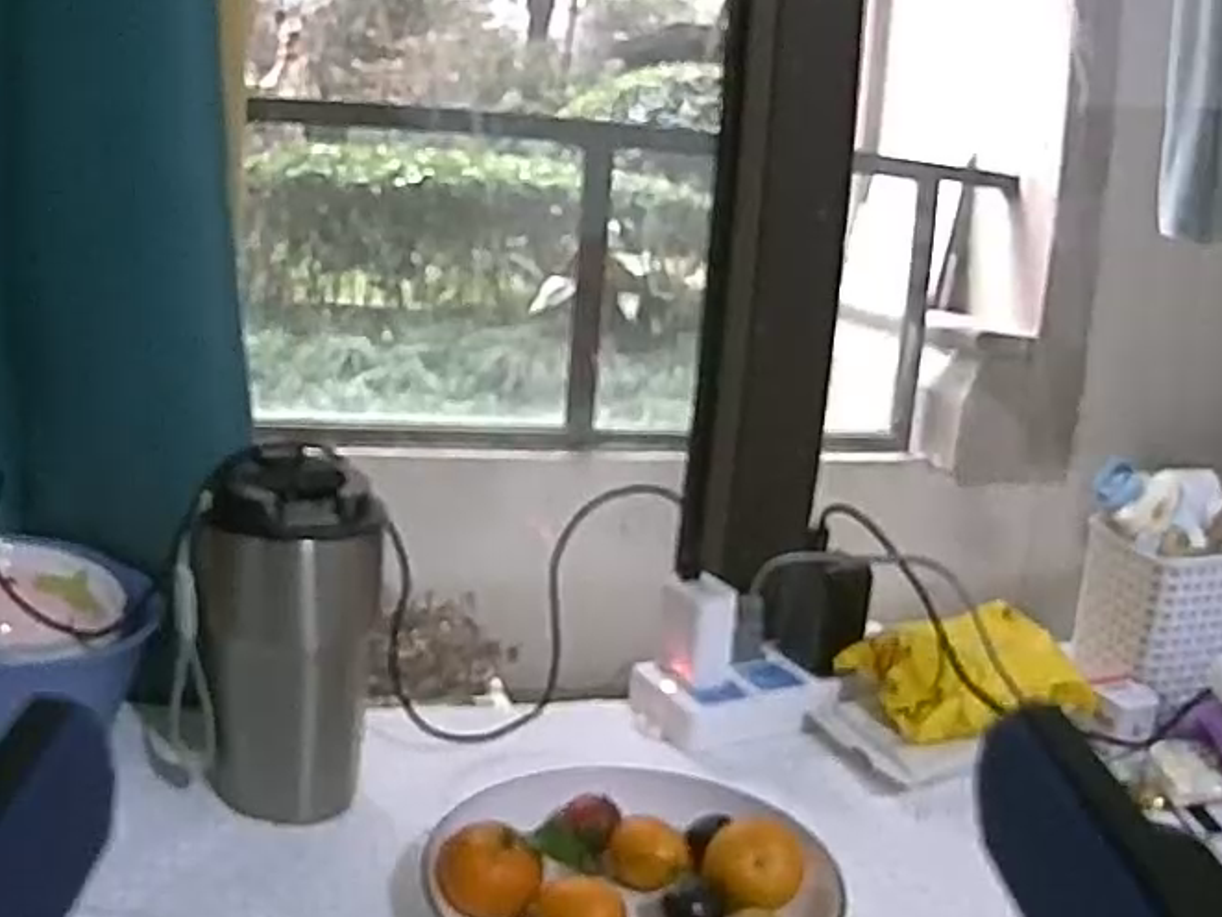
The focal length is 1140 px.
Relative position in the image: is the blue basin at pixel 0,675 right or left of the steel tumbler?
left

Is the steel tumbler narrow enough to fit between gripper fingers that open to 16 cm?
yes

